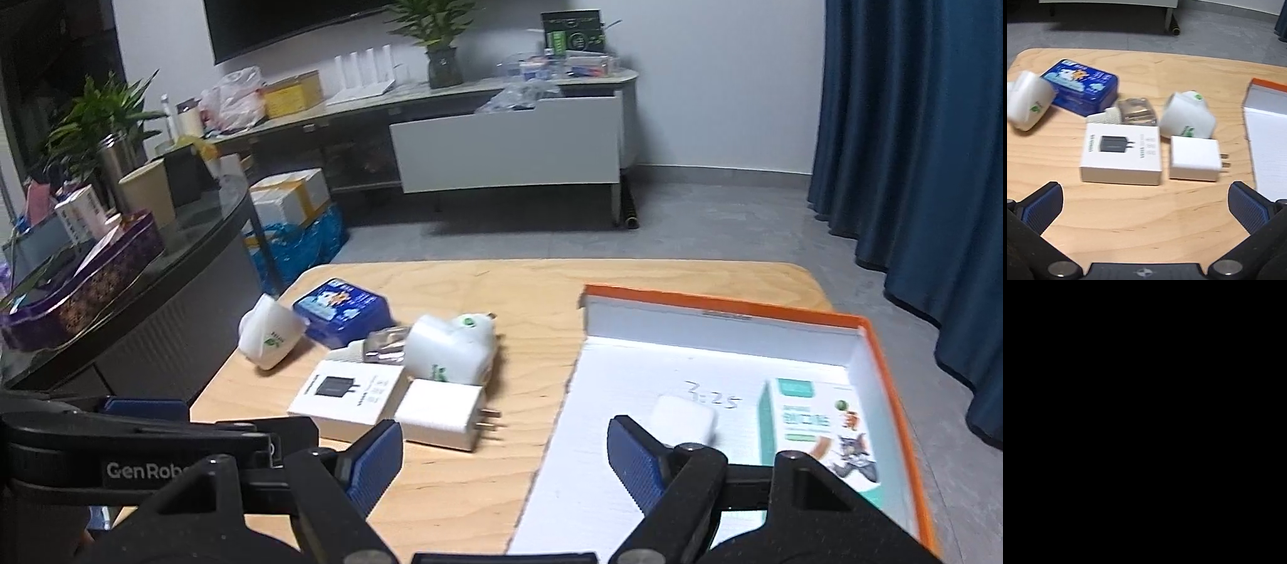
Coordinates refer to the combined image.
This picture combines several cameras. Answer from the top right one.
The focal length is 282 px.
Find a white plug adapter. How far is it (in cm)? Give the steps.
Pixel: (1195, 158)
Edge pixels: (1169, 157), (1220, 161)
Apparent size = √((1220 − 1169)² + (161 − 157)²) = 51 px
True size ≈ 5.2 cm
Distance from the camera = focal length × true size ÷ apparent size = 282 × 5.2 ÷ 51 = 28.8 cm
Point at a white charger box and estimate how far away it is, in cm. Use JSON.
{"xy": [1120, 153], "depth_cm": 26.2}
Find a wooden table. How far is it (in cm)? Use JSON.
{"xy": [1133, 226], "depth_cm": 23.7}
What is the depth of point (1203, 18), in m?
1.525
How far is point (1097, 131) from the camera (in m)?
0.278
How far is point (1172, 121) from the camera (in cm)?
28.7
